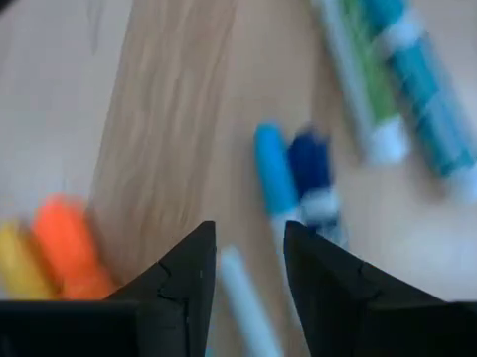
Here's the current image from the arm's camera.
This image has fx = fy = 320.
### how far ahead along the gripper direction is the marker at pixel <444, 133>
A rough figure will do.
Around 5 centimeters

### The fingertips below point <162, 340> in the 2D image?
No

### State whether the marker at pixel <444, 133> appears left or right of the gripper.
Right

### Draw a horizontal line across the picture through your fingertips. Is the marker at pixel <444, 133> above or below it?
Above

